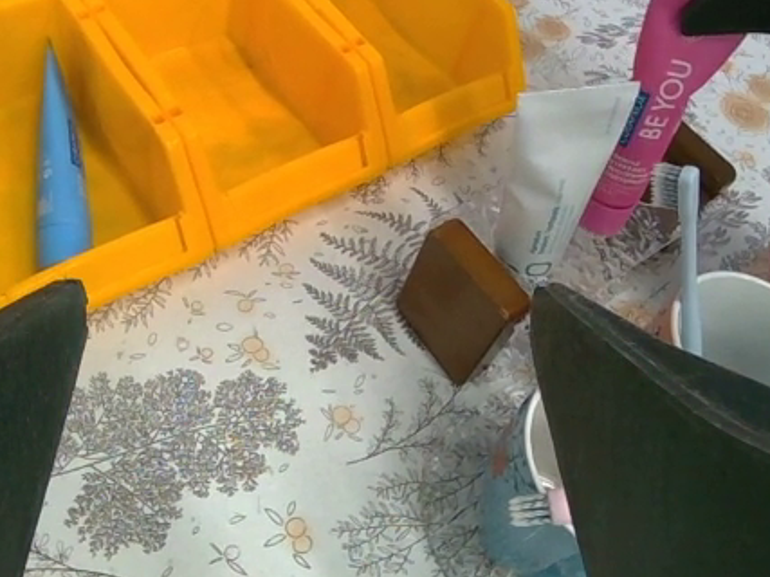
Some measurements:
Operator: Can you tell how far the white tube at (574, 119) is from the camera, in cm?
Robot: Its depth is about 31.4 centimetres.
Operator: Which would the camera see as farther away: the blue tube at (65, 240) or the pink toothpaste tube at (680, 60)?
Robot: The blue tube is more distant.
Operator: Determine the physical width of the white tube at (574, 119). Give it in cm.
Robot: The white tube at (574, 119): about 4.0 centimetres.
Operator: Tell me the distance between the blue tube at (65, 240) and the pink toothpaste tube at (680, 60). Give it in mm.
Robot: My estimate is 309 millimetres.
